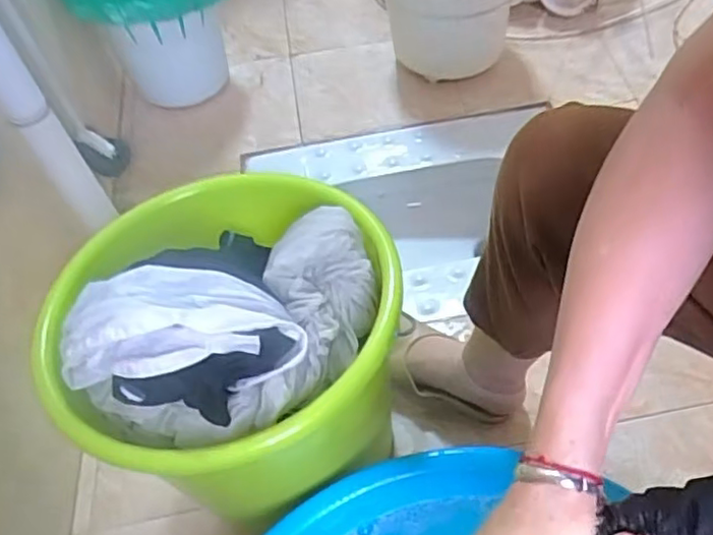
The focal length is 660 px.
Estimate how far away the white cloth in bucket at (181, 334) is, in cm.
52.0
